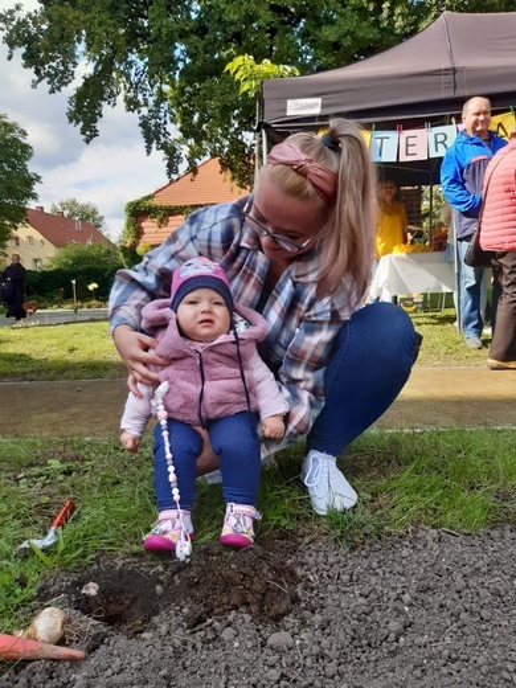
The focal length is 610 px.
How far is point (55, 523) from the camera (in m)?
1.568
